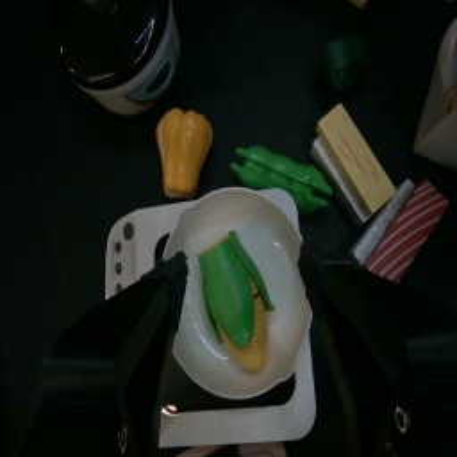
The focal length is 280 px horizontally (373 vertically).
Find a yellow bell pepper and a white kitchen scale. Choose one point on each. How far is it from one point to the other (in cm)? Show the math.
Yellow bell pepper: pixel (182, 149), depth ≈ 26.0 cm
White kitchen scale: pixel (293, 418), depth ≈ 23.6 cm
Offset across the image ≈ 20.1 cm
Depth offset = 26.0 - 23.6 = 2.4 cm
Straight-line distance = √(offset across the image² + depth offset²) = √(20.1² + 2.4²) = 20.2 cm
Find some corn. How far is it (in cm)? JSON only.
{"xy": [236, 299], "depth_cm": 22.3}
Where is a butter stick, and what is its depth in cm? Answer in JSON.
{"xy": [356, 156], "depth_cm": 24.1}
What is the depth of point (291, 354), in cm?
21.6
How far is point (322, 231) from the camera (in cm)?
27.2
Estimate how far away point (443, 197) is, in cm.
25.9
